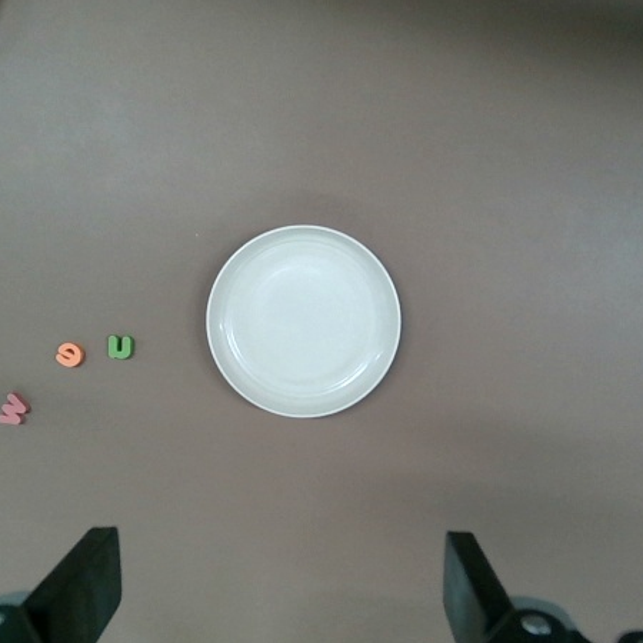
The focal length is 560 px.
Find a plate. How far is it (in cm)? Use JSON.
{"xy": [302, 315], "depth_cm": 58.3}
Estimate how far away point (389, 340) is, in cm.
57.7
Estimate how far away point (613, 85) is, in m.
0.562
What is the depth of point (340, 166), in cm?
57.0
